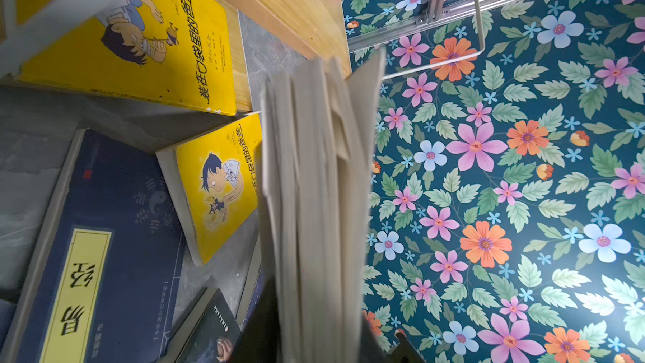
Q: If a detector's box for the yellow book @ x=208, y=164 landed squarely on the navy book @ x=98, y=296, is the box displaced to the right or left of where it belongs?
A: Left
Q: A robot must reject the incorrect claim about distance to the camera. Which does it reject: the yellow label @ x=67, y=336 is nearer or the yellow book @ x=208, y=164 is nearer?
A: The yellow book is nearer
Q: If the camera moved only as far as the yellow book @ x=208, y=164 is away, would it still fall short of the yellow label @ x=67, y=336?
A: No
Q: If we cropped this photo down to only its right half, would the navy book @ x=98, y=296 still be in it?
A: No
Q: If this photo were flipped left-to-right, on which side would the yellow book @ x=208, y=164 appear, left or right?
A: Right
